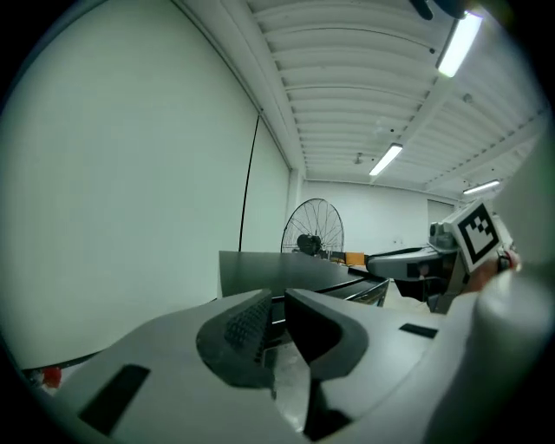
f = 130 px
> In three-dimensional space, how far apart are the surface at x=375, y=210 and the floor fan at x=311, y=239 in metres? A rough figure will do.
The distance is about 3.2 m.
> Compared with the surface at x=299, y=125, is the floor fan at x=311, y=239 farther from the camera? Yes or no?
no
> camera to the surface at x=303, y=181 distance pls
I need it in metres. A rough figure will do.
Close to 3.8 m.
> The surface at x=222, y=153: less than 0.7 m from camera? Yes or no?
no
